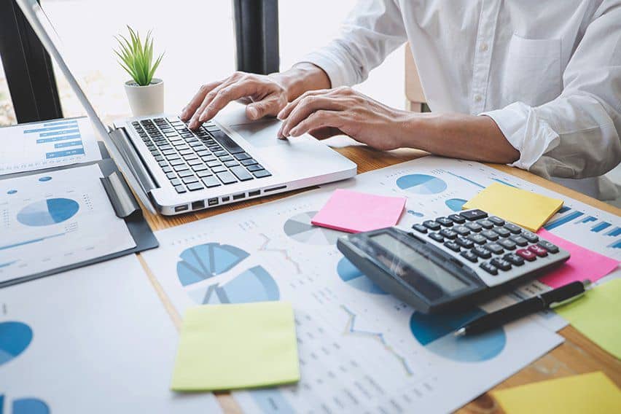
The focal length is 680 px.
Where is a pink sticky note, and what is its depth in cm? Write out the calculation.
Pixel: (359, 211)
Endpoints: (315, 214), (402, 209)
Size in pixels = sqrt((402 - 315)^2 + (214 - 209)^2) = 87 px
Physical size ≈ 7.9 cm
Depth = focal length * physical size / size in pixels = 680 * 7.9 / 87 = 61.7 cm
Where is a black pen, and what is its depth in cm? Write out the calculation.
Pixel: (525, 307)
Endpoints: (455, 334), (590, 283)
Size in pixels = sqrt((590 - 455)^2 + (334 - 283)^2) = 144 px
Physical size ≈ 10.1 cm
Depth = focal length * physical size / size in pixels = 680 * 10.1 / 144 = 47.7 cm
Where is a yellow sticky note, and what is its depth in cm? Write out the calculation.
Pixel: (236, 347)
Endpoints: (176, 357), (294, 337)
Size in pixels = sqrt((294 - 176)^2 + (357 - 337)^2) = 120 px
Physical size ≈ 7.8 cm
Depth = focal length * physical size / size in pixels = 680 * 7.8 / 120 = 44.2 cm
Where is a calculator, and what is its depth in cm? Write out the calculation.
Pixel: (450, 259)
Endpoints: (352, 262), (568, 255)
Size in pixels = sqrt((568 - 352)^2 + (262 - 255)^2) = 216 px
Physical size ≈ 16.0 cm
Depth = focal length * physical size / size in pixels = 680 * 16.0 / 216 = 50.4 cm
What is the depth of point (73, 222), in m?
0.59
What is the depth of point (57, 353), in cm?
43.8
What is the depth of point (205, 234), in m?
0.58
